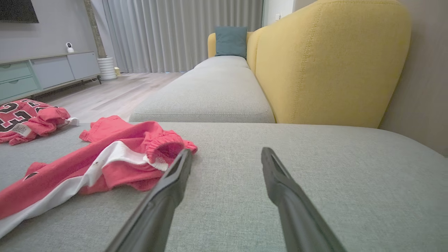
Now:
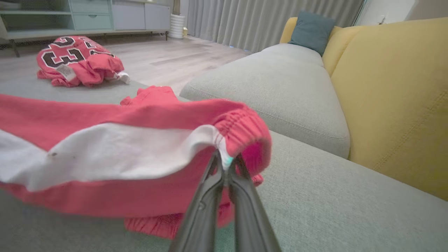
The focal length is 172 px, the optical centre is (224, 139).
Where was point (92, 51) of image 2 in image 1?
[37, 108]
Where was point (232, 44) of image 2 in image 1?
[168, 70]
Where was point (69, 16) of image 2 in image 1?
out of view
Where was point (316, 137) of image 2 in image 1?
[246, 117]
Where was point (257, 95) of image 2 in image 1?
[193, 102]
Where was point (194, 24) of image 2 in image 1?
[124, 61]
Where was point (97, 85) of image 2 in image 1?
[52, 133]
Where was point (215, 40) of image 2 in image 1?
[150, 71]
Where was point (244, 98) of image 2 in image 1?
[183, 107]
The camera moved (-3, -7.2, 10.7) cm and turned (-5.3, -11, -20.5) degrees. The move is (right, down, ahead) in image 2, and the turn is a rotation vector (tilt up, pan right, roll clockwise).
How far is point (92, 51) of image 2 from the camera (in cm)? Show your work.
In image 1: (37, 108)
Lens distortion: too large to triangulate
Estimated depth ≈ 40.8 cm
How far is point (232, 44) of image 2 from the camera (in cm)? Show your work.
In image 1: (168, 70)
Lens distortion: small
Without the rotation = (168, 70) rotated by (5.3, 11, 20.5) degrees = (231, 43)
Shift in x = 231 − 232 = -1 px, too small to triangulate
Estimated depth ≈ 351.9 cm
